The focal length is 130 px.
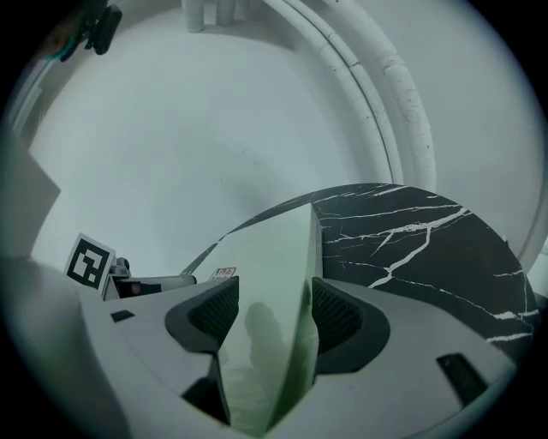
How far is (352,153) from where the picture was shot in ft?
2.223

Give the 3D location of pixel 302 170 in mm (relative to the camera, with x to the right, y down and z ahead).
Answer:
(142, -239, 629)

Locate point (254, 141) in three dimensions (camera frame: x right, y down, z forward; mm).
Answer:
(-92, -346, 542)

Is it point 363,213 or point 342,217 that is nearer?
point 363,213

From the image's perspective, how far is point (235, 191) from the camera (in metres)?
0.562

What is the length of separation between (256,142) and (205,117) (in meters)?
0.265

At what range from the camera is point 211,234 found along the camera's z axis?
0.563 m

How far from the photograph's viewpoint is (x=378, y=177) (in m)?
0.447

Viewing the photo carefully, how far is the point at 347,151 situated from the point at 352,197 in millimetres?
585

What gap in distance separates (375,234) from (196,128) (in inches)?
27.94

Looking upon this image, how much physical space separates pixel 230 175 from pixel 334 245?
0.511 meters

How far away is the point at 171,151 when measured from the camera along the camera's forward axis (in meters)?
0.442

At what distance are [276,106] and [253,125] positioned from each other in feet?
0.533

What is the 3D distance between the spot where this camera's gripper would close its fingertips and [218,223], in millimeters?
522

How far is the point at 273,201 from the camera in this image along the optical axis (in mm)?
616

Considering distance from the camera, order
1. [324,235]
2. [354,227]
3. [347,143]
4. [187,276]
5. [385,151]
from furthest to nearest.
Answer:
[347,143] > [385,151] > [324,235] > [354,227] > [187,276]

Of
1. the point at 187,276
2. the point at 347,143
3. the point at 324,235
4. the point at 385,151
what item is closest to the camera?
the point at 187,276

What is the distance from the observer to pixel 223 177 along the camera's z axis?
0.536 m

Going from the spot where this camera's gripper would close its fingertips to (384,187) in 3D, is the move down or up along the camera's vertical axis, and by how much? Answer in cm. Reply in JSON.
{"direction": "up", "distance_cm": 12.2}

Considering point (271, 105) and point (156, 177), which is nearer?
point (156, 177)

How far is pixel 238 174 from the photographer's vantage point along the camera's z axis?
0.551 m

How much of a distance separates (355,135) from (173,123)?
3.097ft

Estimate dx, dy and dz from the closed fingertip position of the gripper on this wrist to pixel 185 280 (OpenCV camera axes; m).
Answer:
(-0.119, 0.037, 0.044)

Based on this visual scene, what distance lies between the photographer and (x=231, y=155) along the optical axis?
0.527 meters

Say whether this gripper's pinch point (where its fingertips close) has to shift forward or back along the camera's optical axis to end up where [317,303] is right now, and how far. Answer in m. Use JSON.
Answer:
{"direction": "back", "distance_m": 0.024}

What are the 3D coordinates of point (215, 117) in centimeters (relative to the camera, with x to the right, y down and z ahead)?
(-26.7, -45.1, 46.7)

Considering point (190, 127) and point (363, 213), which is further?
point (190, 127)
